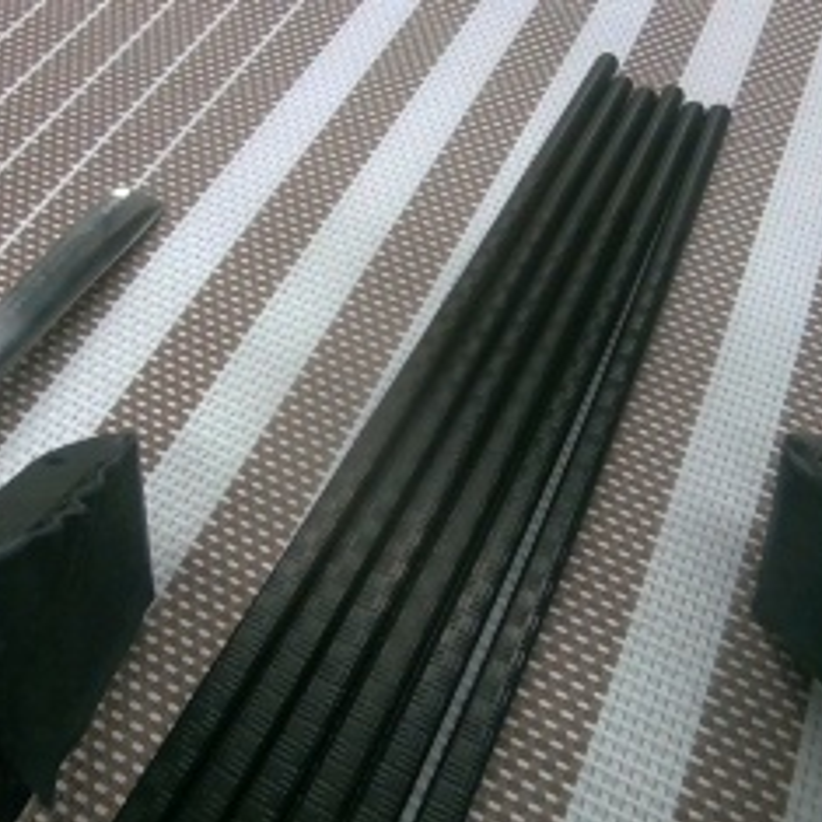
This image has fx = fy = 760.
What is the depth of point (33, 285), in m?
0.116
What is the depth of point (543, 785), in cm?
8.9
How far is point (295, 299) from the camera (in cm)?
12.4
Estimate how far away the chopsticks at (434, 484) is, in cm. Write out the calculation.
Actual size ≈ 3.3 cm
Opposite edges: (357, 435), (560, 565)
Apparent size = √((560 − 357)² + (565 − 435)²) = 241 px
Depth = focal length × actual size ÷ apparent size = 760 × 3.3 ÷ 241 = 10.4 cm
